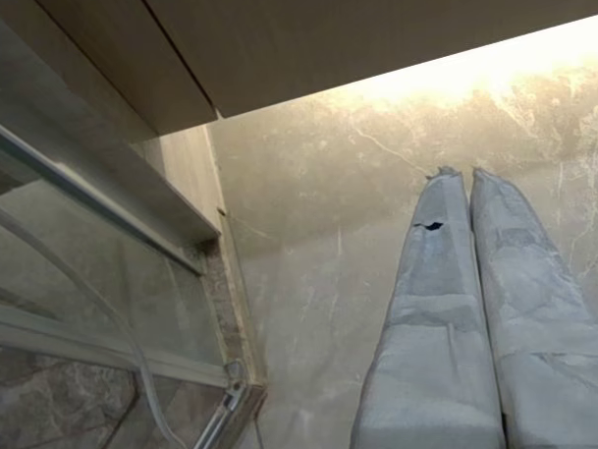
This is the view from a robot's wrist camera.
Prompt: what depth is point (582, 263) at
No need to be exact. Write numbers in words.
Response: Seven hundred thirty-two millimetres

Prompt: What's the z-distance of point (349, 57) from the camera? No need to be exact. Write numbers in words.
Response: Five hundred seventy-five millimetres

Prompt: Find the distance between point (277, 319) and point (477, 56). No need to be exact. Write numbers in words.
Response: Four hundred thirty-eight millimetres

Prompt: quick check: point (277, 319) or point (344, 28) closer to cam?
Response: Point (344, 28)

Prompt: Length of the straight line joining point (449, 21) and point (349, 57)? No need to be exact. Write numbers in words.
Response: Ninety-five millimetres

Prompt: How far does point (449, 21) lie from the point of view of this shot? No need to be exact. Write numbers in words.
Response: Five hundred fifty-six millimetres

